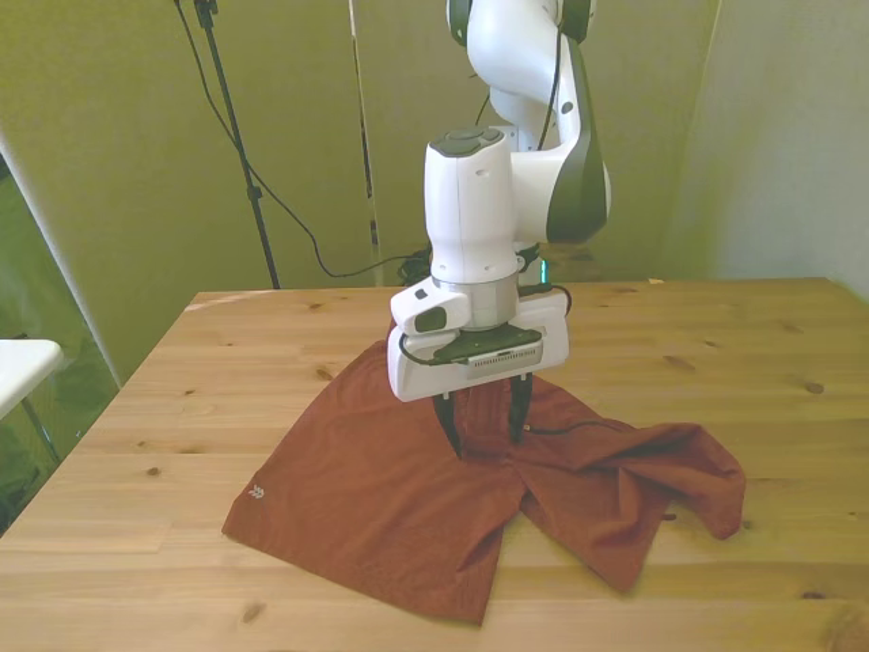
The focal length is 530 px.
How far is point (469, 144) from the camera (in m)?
0.460
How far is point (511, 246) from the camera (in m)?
0.509
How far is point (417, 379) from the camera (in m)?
0.546
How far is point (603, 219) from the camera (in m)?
0.538
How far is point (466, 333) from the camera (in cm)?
53.4
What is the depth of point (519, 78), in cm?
63.0
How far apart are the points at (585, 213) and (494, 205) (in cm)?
10.8
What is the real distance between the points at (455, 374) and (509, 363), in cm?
6.1
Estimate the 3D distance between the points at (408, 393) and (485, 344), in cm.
9.6
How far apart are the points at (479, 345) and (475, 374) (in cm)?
3.2
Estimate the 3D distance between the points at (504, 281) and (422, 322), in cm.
8.7
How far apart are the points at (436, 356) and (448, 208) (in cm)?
15.4
